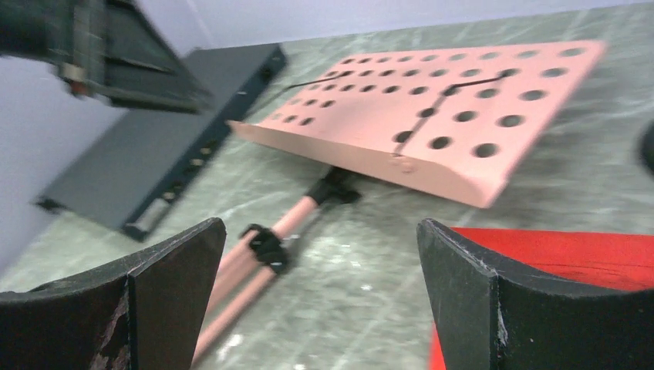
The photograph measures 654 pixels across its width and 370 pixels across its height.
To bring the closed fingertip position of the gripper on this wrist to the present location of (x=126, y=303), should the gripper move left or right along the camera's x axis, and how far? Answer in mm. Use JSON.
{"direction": "left", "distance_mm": 44}

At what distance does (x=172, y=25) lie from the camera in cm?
79.1

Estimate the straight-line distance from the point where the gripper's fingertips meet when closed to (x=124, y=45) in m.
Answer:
0.20

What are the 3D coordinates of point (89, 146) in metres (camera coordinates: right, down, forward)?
(-0.495, -0.074, 0.672)

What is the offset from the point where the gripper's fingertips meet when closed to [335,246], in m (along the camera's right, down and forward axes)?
(0.009, 0.051, 0.220)

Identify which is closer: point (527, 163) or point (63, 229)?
point (527, 163)

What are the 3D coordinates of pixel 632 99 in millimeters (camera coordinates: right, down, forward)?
(323, -91, 358)

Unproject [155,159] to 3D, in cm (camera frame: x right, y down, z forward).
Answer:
(-28.9, -4.0, 54.2)

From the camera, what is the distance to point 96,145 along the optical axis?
0.66 m

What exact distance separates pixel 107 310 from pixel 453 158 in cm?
25.7

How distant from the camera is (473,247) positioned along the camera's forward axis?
10.4cm

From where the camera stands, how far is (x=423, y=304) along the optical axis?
0.981 feet

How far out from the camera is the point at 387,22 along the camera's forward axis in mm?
628

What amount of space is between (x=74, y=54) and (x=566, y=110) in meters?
0.46

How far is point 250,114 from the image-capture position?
0.61m

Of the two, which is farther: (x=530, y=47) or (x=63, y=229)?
(x=63, y=229)

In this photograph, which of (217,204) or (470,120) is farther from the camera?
(217,204)

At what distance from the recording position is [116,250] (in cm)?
49.7

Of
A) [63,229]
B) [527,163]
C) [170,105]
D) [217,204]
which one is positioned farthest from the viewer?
[63,229]

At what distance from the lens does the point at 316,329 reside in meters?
0.32

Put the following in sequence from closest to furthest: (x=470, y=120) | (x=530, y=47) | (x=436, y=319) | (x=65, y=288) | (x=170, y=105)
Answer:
(x=65, y=288) → (x=436, y=319) → (x=170, y=105) → (x=470, y=120) → (x=530, y=47)

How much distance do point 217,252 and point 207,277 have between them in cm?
1.4

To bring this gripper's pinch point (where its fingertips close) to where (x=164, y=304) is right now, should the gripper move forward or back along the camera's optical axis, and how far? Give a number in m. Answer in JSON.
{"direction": "back", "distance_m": 0.051}

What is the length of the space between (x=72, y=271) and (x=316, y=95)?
0.46 m

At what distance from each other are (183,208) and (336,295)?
29.7cm

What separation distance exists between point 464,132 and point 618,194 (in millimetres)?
151

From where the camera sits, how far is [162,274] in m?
0.10
